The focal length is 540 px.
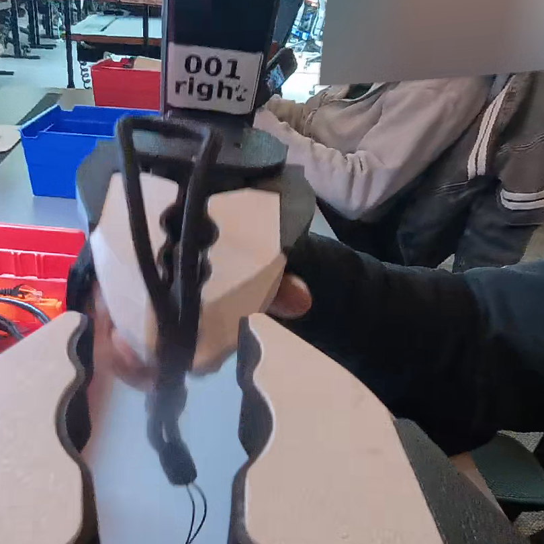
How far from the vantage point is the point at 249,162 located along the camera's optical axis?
0.23 metres

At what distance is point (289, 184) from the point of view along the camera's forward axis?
230mm

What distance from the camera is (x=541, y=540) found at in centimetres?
41.3

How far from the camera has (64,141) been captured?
798 mm

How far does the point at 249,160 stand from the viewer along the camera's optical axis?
229 mm

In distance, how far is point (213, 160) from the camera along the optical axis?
155 mm

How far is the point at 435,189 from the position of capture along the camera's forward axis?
1.10 metres

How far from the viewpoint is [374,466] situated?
0.08m

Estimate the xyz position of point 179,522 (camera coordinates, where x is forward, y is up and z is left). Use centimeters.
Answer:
(34.4, -17.1, 6.4)

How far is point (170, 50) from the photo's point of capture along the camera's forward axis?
0.24 metres
